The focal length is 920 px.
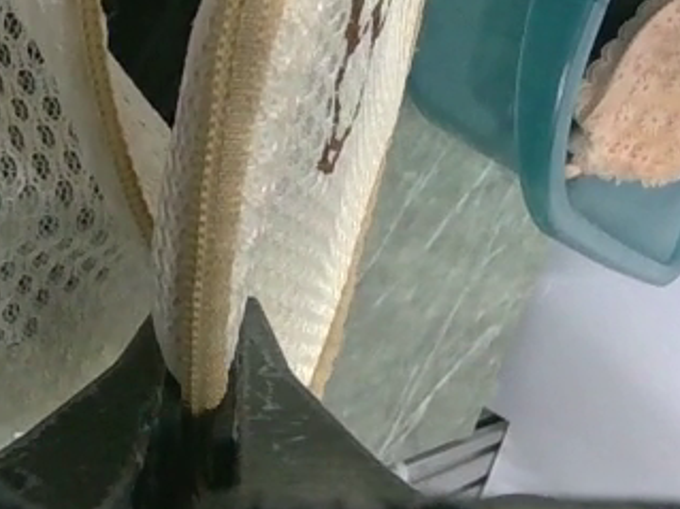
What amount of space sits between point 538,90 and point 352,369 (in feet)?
0.651

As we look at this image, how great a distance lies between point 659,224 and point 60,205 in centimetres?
50.7

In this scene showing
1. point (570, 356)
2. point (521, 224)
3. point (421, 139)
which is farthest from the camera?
point (570, 356)

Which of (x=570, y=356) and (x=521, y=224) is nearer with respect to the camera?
(x=521, y=224)

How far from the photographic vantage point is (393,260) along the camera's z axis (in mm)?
453

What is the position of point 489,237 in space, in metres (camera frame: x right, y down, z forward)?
(0.085, -0.011, 0.543)

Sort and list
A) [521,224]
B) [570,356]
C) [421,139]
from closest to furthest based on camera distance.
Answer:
[421,139] < [521,224] < [570,356]

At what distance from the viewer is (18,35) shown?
136 mm

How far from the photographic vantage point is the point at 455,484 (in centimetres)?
68.3

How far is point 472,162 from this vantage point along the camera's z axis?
1.591ft

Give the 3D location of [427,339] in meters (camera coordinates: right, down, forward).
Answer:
(0.048, 0.047, 0.530)

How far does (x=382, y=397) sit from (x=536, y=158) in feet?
0.720

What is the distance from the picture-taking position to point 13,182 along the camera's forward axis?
14.0 cm

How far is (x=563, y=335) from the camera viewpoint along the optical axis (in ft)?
2.245

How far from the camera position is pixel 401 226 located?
444 millimetres

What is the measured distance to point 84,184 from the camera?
0.143 meters

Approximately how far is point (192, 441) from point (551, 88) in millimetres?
246

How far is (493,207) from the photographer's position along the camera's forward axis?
0.529 m

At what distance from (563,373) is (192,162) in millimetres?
618

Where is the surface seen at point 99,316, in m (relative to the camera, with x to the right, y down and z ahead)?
(-0.042, 0.011, 0.157)

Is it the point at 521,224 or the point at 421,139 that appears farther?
the point at 521,224

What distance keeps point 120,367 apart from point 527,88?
0.234 metres
